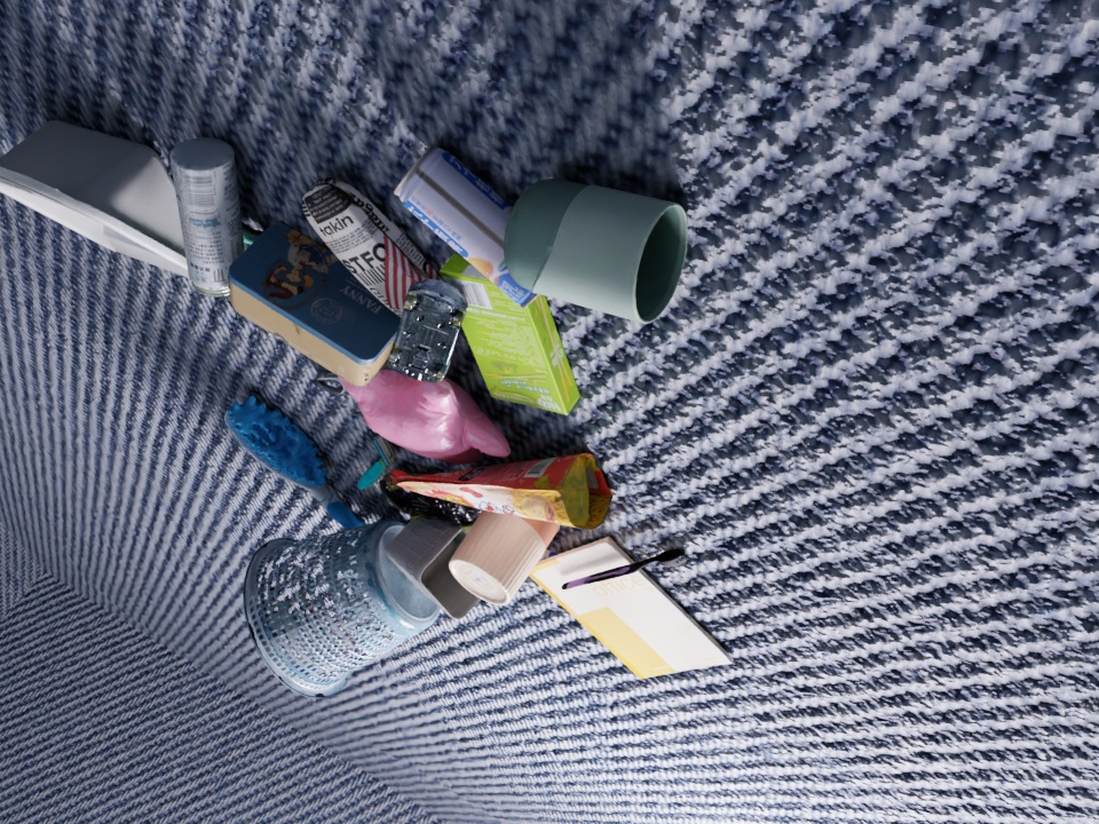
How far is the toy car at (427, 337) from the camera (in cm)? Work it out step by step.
Edges: (443, 280), (414, 379)
Physical span ~ 9.0 cm
Span in pixels = sqrt((443 - 414)**2 + (379 - 280)**2) = 103 px
Focal length ~ 1050 px
Depth = focal length * physical span / span in pixels = 1050 * 9.0 / 103 = 91.7 cm
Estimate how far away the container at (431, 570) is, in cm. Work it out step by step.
Edges: (405, 525), (478, 603)
Physical span ~ 13.1 cm
Span in pixels = sqrt((478 - 405)**2 + (603 - 525)**2) = 107 px
Depth = focal length * physical span / span in pixels = 1050 * 13.1 / 107 = 128.6 cm
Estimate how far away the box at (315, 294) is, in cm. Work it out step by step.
Edges: (235, 260), (388, 358)
Physical span ~ 17.4 cm
Span in pixels = sqrt((388 - 235)**2 + (358 - 260)**2) = 182 px
Depth = focal length * physical span / span in pixels = 1050 * 17.4 / 182 = 100.4 cm
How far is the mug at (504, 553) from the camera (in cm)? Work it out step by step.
Edges: (532, 519), (480, 599)
Physical span ~ 10.5 cm
Span in pixels = sqrt((532 - 480)**2 + (599 - 519)**2) = 95 px
Depth = focal length * physical span / span in pixels = 1050 * 10.5 / 95 = 116.1 cm
